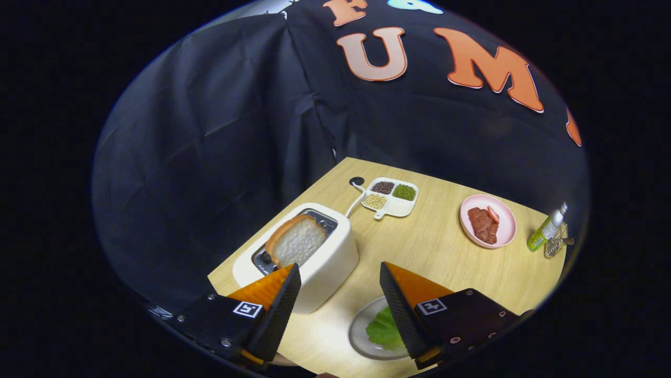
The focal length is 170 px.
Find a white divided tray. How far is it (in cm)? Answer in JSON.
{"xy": [393, 207], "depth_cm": 47.8}
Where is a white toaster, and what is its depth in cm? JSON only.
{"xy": [325, 262], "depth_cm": 22.2}
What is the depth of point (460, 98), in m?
0.383
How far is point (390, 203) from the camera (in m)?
0.492
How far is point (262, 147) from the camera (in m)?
0.790
